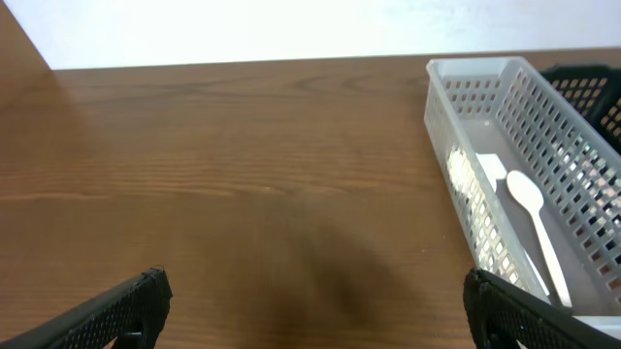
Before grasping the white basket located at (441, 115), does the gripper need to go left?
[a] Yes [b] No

[b]

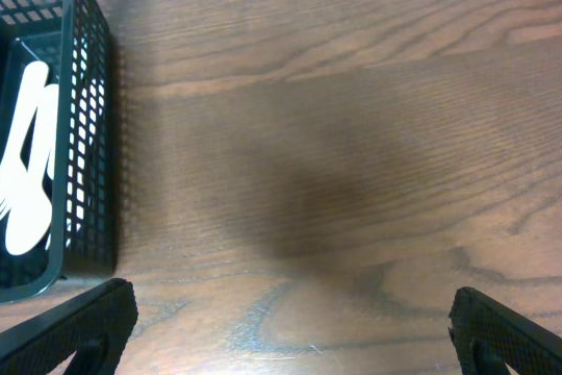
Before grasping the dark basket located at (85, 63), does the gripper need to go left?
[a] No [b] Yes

[b]

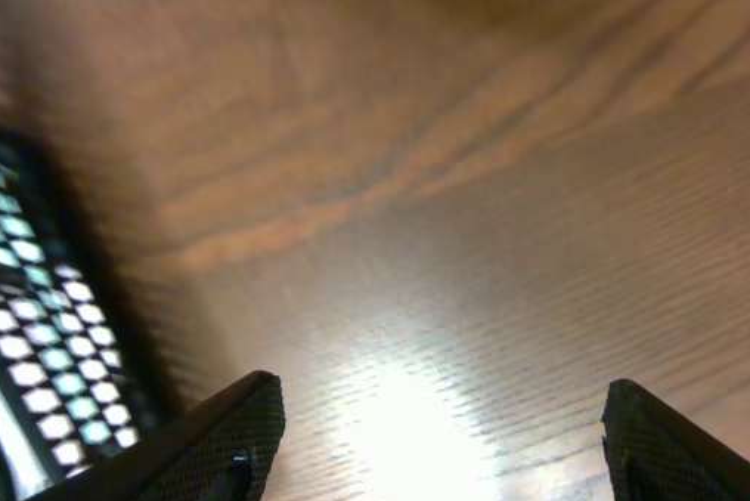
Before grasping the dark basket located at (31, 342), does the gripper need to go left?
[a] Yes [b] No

[a]

